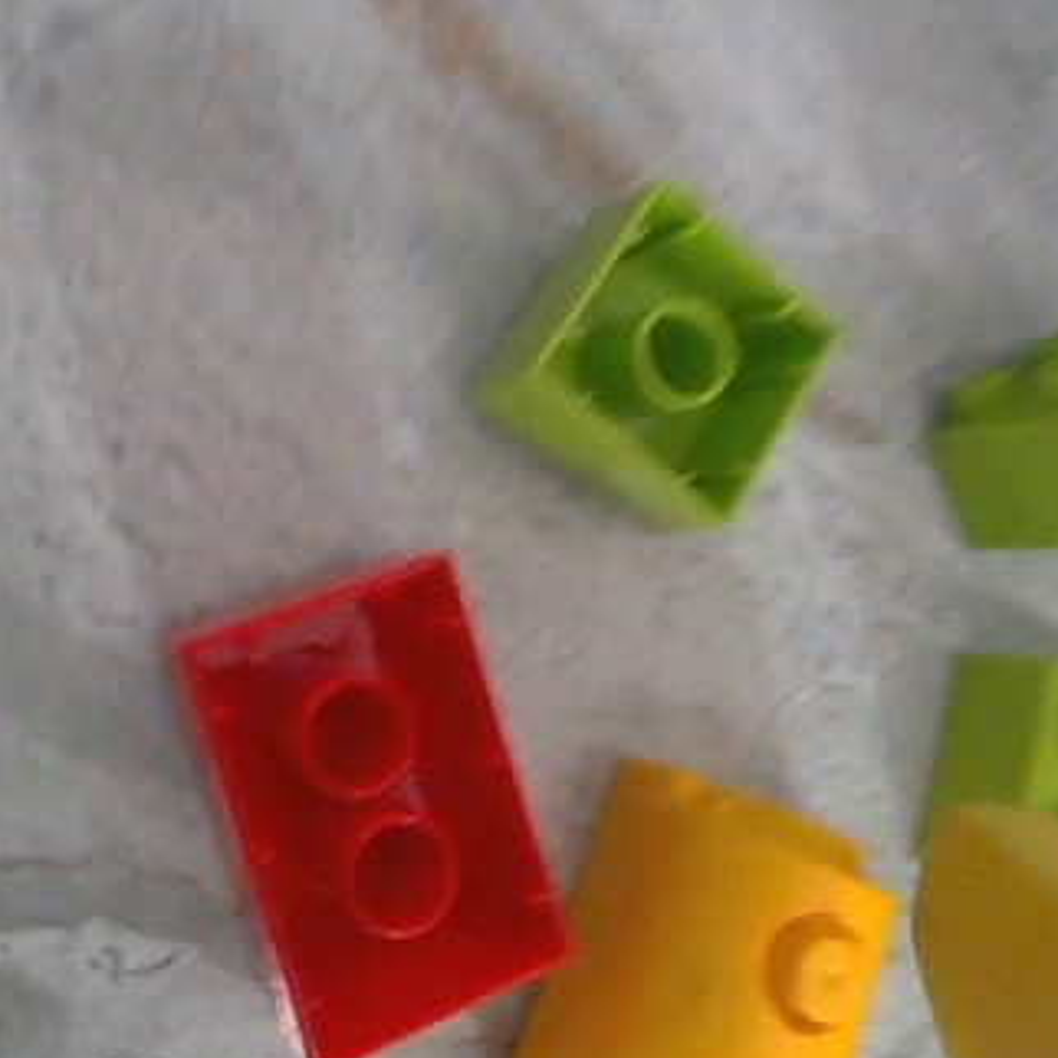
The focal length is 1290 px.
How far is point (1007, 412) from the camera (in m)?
0.18
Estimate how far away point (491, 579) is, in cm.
17.0
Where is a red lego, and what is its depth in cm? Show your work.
Pixel: (343, 704)
Edge pixels: (242, 857), (514, 770)
Apparent span = √((514 - 242)² + (857 - 770)²) = 286 px
True span ≈ 3.1 cm
Distance from the camera = focal length × true span / apparent span = 1290 × 3.1 / 286 = 14.0 cm
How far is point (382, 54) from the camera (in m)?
0.17
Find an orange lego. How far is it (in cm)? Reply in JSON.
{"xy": [694, 1039], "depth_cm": 14.4}
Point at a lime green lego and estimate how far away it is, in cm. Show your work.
Pixel: (658, 366)
Edge pixels: (585, 476), (738, 246)
Apparent span = √((738 - 585)² + (476 - 246)²) = 276 px
True span ≈ 3.4 cm
Distance from the camera = focal length × true span / apparent span = 1290 × 3.4 / 276 = 15.9 cm
